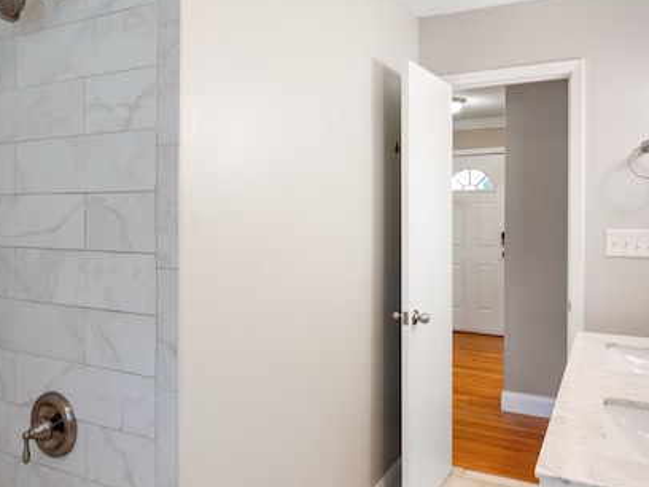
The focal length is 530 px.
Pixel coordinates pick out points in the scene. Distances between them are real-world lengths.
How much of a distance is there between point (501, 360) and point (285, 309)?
380cm

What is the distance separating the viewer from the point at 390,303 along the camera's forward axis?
2.60 m

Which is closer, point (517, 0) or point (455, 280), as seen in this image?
point (517, 0)

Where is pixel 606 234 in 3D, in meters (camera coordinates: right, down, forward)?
(1.32, -0.05, 2.51)

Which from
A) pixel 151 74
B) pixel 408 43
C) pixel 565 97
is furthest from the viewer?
pixel 565 97

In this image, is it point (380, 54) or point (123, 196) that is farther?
point (380, 54)

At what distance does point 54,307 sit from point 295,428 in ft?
2.76

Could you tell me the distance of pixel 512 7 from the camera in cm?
263

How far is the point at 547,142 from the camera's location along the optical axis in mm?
3584

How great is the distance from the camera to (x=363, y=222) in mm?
2244

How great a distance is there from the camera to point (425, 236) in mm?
2445

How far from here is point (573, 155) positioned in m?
2.54

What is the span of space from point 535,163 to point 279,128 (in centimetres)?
255

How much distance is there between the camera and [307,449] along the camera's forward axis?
74.1 inches

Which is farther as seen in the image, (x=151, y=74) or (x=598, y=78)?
(x=598, y=78)

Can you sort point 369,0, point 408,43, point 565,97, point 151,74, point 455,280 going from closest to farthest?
point 151,74
point 369,0
point 408,43
point 565,97
point 455,280

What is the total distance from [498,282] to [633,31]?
12.2 ft

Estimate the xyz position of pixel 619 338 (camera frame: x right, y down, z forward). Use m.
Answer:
(1.26, 0.40, 2.32)

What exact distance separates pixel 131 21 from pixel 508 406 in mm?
3445

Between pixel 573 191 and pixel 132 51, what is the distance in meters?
2.10

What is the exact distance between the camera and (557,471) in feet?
3.81

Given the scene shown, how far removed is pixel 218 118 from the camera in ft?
4.55

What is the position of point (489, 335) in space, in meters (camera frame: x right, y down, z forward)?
(1.80, 0.99, 5.90)
